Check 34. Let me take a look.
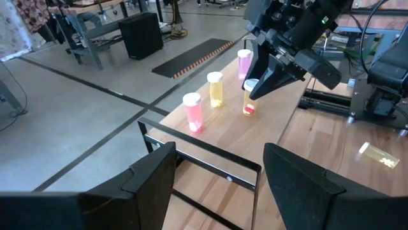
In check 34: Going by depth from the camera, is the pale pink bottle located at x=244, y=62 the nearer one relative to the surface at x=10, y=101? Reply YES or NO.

YES

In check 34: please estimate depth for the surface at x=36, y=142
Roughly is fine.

1.9 m

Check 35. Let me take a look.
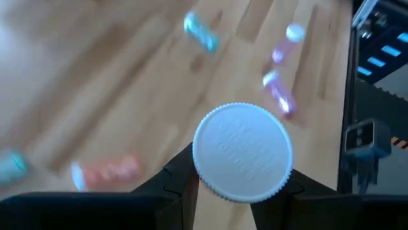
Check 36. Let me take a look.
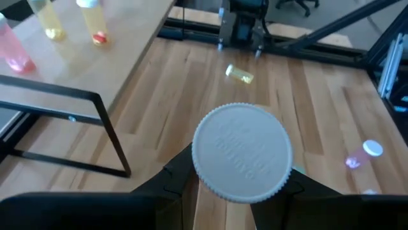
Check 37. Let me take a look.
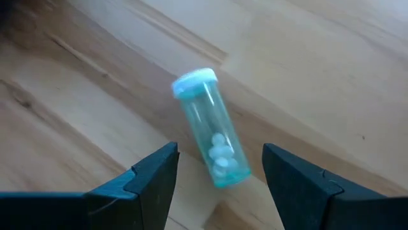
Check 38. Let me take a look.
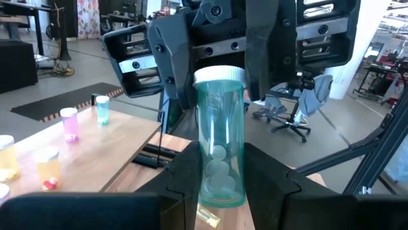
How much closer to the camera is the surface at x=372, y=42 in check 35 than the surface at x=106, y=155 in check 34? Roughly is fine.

1.2 m

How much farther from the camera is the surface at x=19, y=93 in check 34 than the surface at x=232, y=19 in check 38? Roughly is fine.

2.6 m

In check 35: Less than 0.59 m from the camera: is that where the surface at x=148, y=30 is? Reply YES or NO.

YES

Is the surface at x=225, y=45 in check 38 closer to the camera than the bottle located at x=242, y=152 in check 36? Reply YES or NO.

NO

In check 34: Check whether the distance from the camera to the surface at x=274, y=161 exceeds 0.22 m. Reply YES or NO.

NO

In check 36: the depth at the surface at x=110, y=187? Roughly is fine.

0.3 m

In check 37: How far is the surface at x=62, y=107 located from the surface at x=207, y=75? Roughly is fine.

0.1 m

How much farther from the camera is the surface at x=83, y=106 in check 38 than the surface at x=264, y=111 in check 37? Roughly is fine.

2.5 m

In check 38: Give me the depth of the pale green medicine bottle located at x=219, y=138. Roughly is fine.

0.1 m

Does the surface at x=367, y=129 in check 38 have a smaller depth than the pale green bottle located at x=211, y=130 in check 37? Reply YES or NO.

NO

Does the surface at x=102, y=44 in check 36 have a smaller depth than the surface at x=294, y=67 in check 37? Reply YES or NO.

NO

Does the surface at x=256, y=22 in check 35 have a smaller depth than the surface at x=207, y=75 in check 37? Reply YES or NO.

NO

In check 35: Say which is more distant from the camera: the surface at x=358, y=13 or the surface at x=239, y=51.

the surface at x=358, y=13

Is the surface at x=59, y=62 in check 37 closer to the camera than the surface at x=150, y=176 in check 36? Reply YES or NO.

YES

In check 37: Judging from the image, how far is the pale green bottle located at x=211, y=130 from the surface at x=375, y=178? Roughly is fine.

0.1 m

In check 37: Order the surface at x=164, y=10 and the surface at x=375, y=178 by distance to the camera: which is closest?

the surface at x=375, y=178

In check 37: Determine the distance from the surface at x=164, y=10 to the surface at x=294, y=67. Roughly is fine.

0.1 m

